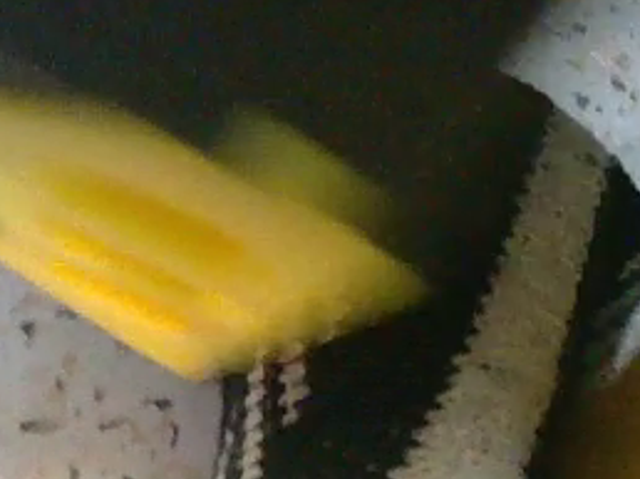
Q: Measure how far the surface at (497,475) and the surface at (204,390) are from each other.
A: 4.9cm.
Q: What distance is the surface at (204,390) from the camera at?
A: 12.3cm.
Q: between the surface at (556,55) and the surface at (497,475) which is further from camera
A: The surface at (556,55).
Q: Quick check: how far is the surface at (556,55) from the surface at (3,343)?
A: 9.7cm.
